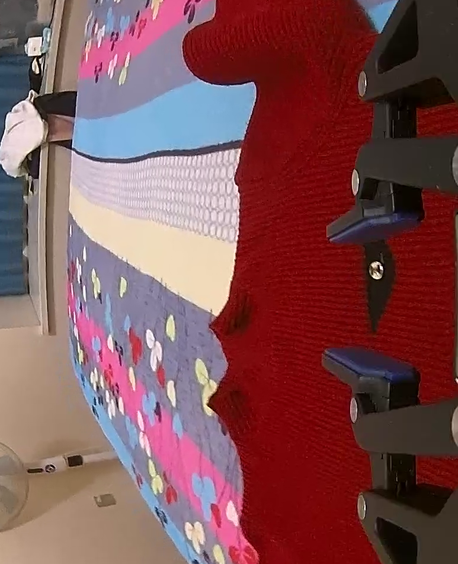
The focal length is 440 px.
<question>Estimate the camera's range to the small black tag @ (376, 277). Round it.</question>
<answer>29 cm.</answer>
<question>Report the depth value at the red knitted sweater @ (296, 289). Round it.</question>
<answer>The red knitted sweater @ (296, 289) sits about 36 cm away.</answer>
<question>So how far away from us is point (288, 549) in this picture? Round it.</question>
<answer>I'd estimate 37 cm.</answer>
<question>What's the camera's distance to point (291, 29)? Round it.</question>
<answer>30 cm, roughly.</answer>
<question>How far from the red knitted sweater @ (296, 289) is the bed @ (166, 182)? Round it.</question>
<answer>I'd say 37 cm.</answer>
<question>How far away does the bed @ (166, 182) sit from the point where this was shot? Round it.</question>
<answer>66 cm, roughly.</answer>
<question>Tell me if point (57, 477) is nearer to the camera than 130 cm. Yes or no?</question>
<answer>No</answer>
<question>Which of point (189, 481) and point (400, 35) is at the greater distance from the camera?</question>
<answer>Point (189, 481), it's more distant.</answer>
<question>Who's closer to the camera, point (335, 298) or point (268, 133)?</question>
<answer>It's point (335, 298).</answer>
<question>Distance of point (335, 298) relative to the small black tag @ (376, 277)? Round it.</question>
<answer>approx 4 cm</answer>
